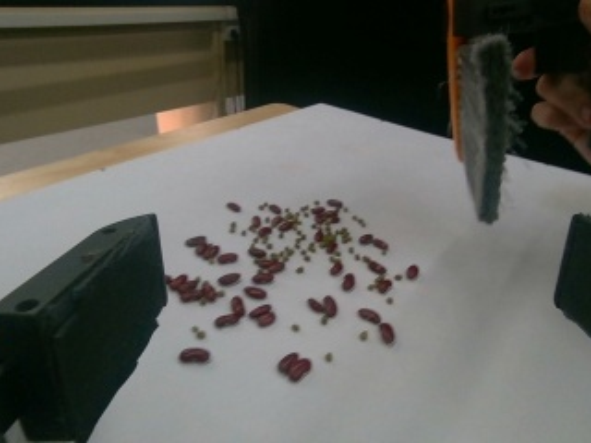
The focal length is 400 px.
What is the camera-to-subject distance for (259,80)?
153.5 centimetres

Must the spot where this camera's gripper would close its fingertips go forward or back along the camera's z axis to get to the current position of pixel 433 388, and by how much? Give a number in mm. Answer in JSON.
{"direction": "forward", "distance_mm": 112}

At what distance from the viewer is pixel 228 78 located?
1.86m

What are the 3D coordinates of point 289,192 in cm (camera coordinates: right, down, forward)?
(-0.6, -3.0, 41.9)

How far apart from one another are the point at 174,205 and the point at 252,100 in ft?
4.33

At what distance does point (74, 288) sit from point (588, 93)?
1.014 feet

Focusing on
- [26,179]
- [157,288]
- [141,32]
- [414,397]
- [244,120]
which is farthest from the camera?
[141,32]

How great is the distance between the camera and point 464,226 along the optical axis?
1.227ft

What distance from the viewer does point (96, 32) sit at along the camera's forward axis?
56.99 inches

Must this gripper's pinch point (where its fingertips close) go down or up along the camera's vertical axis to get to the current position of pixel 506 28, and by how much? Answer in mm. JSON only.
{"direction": "up", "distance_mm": 117}

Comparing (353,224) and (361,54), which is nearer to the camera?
(353,224)

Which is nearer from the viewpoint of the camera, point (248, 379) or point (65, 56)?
point (248, 379)

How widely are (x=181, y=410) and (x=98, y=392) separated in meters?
0.16

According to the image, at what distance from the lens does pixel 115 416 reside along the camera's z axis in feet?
0.68

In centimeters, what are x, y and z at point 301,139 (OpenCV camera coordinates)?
(1.0, -11.4, 55.8)

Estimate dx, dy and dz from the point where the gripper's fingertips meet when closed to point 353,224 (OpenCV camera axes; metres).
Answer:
(0.038, 0.001, 0.260)

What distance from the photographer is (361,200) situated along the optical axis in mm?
412

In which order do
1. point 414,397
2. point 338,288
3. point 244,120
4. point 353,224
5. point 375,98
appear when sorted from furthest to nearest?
point 375,98, point 244,120, point 353,224, point 338,288, point 414,397

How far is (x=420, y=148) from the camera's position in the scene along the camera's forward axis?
0.55 m

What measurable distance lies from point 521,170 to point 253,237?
36.7 centimetres

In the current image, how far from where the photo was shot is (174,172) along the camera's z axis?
454 mm

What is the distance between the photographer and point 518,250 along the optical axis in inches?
13.50

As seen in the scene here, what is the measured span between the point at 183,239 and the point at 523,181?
15.54 inches

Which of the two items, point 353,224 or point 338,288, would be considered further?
point 353,224

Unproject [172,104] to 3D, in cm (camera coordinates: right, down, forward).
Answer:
(-52.8, -50.7, 176.3)

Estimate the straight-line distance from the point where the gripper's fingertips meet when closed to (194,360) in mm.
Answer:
165

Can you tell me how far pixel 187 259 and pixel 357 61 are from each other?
0.93m
